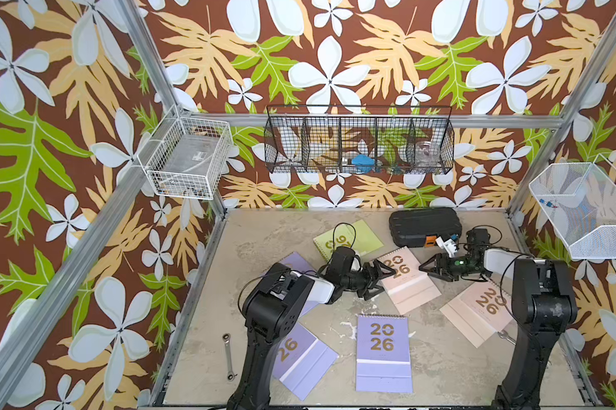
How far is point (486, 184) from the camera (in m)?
1.163
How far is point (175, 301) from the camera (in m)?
0.967
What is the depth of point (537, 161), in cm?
106.5
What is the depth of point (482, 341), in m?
0.901
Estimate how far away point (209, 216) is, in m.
1.209
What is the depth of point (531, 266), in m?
0.591
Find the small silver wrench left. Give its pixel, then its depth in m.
(226, 337), 0.902 m
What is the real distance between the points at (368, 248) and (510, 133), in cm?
60.9
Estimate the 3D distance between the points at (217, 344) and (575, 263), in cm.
108.5
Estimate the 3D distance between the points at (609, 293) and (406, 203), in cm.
70.8
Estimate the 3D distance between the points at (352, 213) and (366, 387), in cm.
65.4
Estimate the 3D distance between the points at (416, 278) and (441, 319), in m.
0.150
